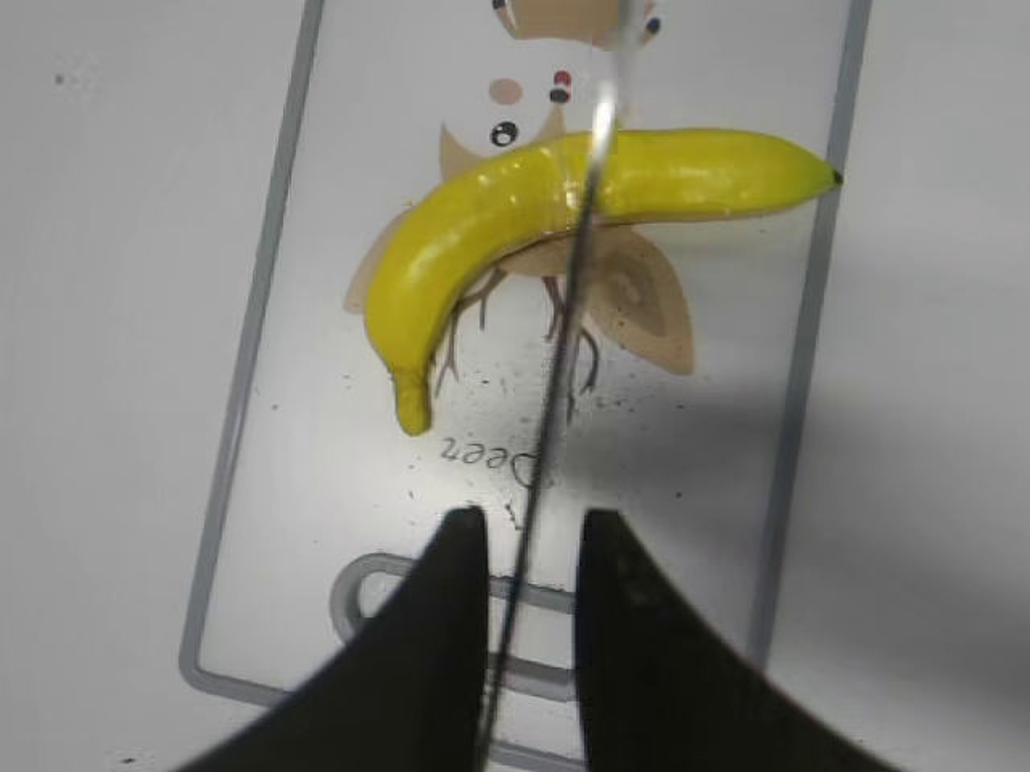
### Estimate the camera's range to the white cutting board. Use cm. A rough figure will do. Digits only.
31

